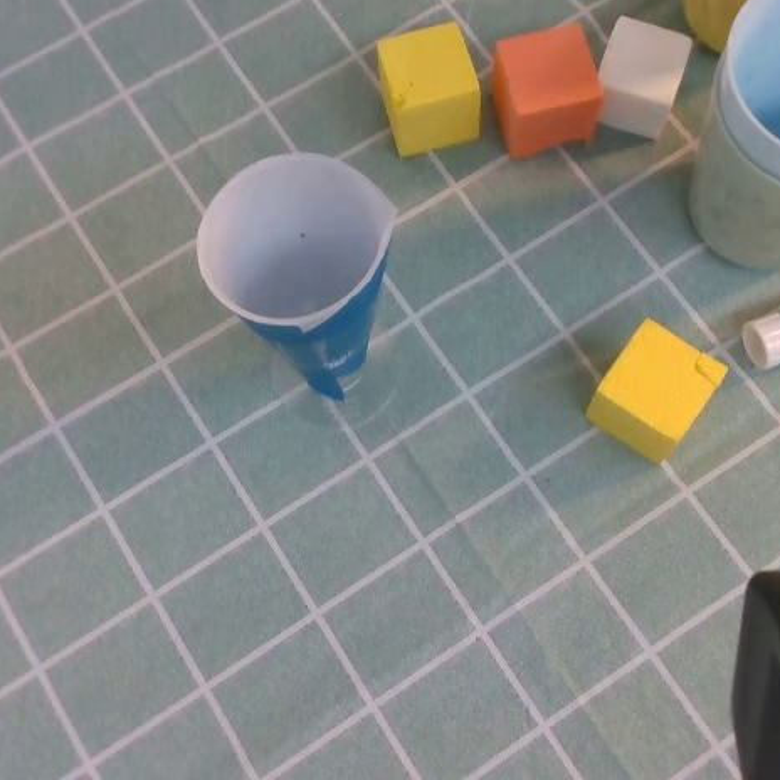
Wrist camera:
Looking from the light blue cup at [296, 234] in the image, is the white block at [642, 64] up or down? up
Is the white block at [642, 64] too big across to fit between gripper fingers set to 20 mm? yes
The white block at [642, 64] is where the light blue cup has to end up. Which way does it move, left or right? right
